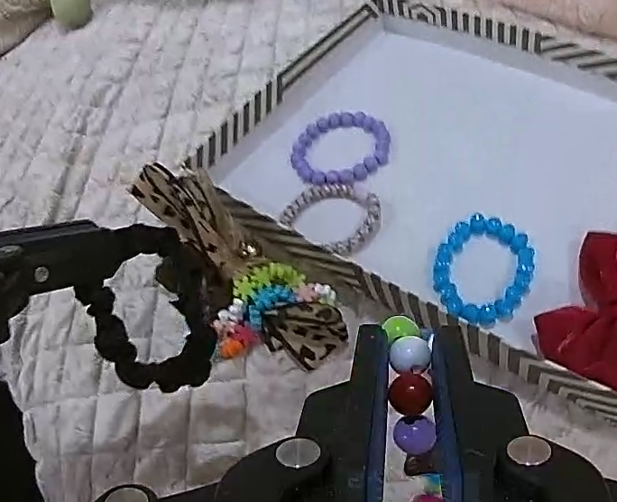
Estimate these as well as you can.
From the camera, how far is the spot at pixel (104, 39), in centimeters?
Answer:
From where the picture was taken, the spot at pixel (104, 39) is about 58.6 centimeters away.
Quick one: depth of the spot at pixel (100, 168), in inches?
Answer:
Relative to the camera, the spot at pixel (100, 168) sits at a depth of 17.3 inches.
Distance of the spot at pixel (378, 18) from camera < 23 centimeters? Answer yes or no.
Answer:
No
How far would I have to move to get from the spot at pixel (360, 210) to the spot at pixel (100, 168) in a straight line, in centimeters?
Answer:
The distance of the spot at pixel (360, 210) from the spot at pixel (100, 168) is about 23.2 centimeters.
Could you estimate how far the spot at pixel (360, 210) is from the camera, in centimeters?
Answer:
Along the camera's viewing axis, the spot at pixel (360, 210) is 34.0 centimeters out.
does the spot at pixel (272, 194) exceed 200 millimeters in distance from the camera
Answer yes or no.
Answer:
Yes
